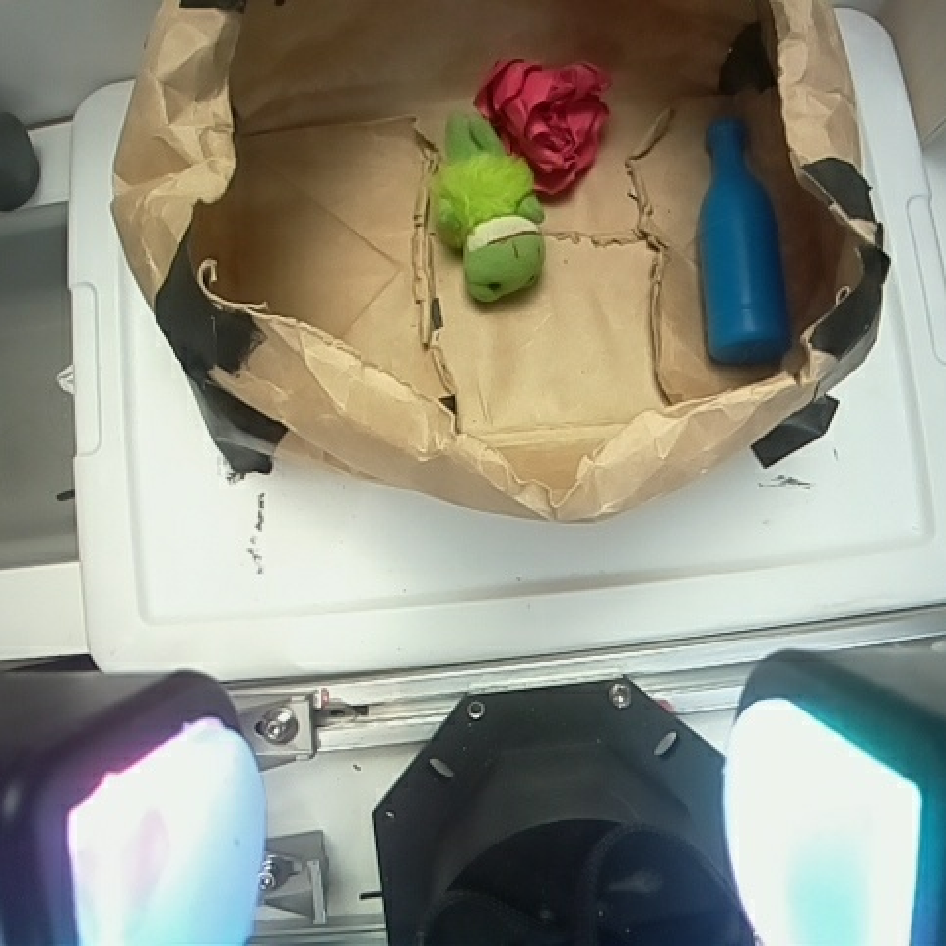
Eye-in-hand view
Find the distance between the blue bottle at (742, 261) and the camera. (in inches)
Roughly 10.5 in from the viewpoint.

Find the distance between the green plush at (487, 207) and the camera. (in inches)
Roughly 10.7 in from the viewpoint.

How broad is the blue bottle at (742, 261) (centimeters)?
About 3.2 cm.

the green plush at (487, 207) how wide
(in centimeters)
It's about 4.3 cm across.

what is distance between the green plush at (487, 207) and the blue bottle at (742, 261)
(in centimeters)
Around 10.9 cm.

